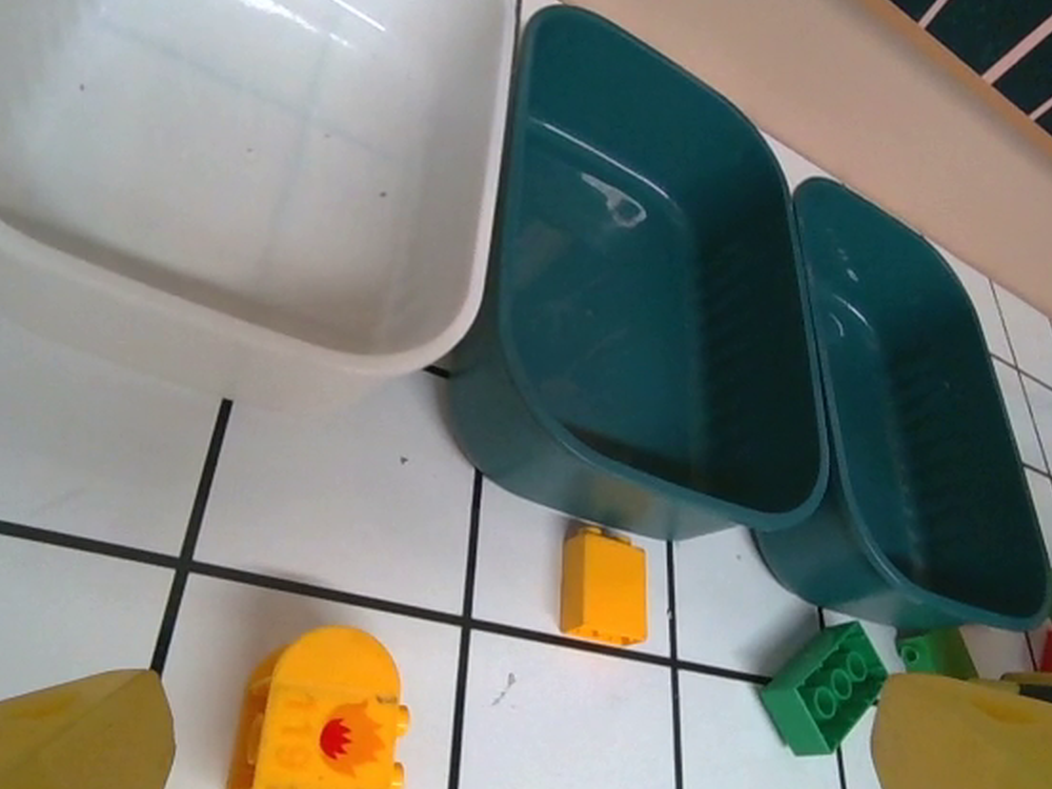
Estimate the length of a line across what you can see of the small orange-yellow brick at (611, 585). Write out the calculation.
Physical span ≈ 3.6 cm
Edge pixels: (561, 585), (647, 585)
Span in pixels = 647 - 561 = 86 px
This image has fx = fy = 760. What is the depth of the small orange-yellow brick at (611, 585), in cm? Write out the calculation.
Distance from the camera = focal length * physical span / span in pixels = 760 * 3.6 / 86 = 31.8 cm
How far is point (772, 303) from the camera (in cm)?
37.1
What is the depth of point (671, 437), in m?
0.367
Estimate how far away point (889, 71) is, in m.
0.504
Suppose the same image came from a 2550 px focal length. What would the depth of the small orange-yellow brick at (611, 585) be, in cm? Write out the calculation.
Distance from the camera = focal length * physical span / span in pixels = 2550 * 3.6 / 86 = 106.7 cm
